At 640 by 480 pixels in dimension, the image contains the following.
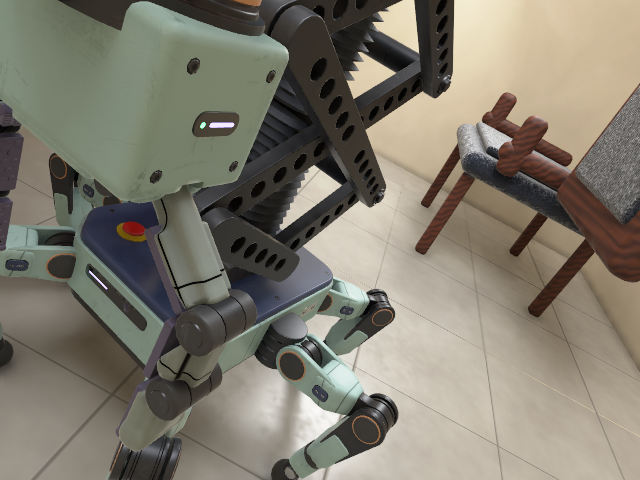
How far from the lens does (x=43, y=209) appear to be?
3.799 feet

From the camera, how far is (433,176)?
9.580 feet

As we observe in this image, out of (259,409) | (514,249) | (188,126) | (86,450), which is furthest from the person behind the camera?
(514,249)

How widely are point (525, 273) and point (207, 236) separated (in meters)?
2.424

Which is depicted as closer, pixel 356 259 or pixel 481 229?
pixel 356 259

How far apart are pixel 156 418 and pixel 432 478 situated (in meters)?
0.983

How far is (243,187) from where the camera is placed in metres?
0.546

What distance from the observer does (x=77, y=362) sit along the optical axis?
859 mm

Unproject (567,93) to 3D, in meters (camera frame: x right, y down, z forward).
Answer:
(1.321, -0.782, 2.593)

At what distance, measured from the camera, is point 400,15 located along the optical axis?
263.4 cm

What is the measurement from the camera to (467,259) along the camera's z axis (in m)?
2.151

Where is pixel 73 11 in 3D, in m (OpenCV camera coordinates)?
(-0.062, -0.057, 0.122)

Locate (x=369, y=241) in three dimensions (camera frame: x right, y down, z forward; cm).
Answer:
(18.8, 0.6, 184.3)

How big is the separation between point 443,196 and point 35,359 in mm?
2384

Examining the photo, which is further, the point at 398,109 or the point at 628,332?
the point at 398,109

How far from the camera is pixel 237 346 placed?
2.264 ft

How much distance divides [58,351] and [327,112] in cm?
66.4

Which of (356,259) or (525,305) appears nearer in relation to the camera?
(356,259)

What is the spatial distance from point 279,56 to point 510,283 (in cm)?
218.4

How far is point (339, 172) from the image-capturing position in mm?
876

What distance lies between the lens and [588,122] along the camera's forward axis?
2622 millimetres

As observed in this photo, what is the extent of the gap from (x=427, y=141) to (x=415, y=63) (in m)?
2.174

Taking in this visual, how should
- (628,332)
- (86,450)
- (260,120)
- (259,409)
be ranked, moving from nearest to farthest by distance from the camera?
(260,120) → (86,450) → (259,409) → (628,332)
